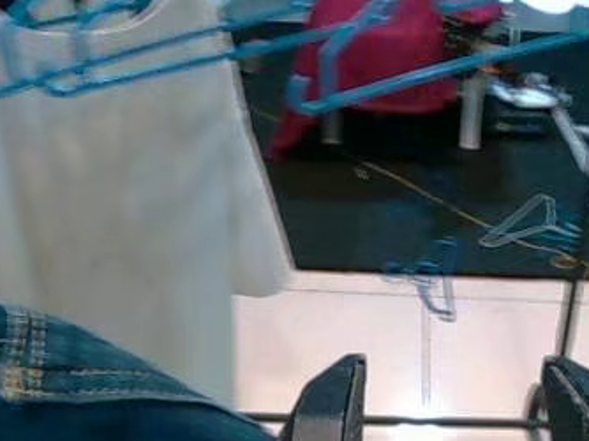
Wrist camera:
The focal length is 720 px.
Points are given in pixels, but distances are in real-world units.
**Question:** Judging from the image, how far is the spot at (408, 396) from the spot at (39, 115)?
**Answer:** 30.8 in.

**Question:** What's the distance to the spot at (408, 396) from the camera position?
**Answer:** 44.6 in.

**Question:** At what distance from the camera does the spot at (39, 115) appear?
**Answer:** 21.2 in.

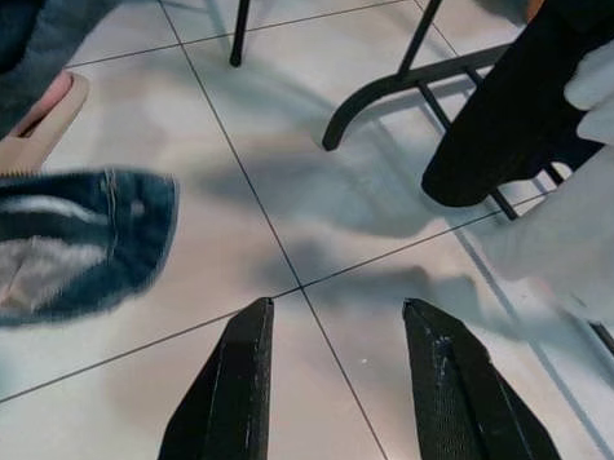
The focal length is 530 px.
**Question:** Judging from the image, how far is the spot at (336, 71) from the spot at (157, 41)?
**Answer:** 12.7 in.

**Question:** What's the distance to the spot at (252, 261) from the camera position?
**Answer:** 30.2 in.

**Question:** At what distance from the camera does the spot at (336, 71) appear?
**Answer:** 37.7 in.

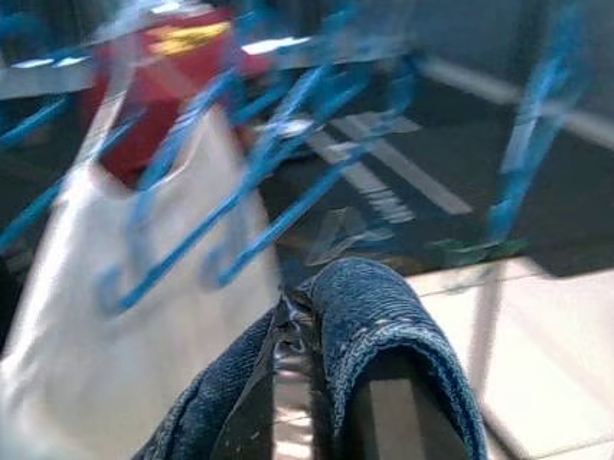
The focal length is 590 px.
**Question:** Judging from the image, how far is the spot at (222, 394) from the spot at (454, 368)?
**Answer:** 1.7 in.

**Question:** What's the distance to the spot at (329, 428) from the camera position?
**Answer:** 2.6 in.

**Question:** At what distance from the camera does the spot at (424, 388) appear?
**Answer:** 2.8 in.

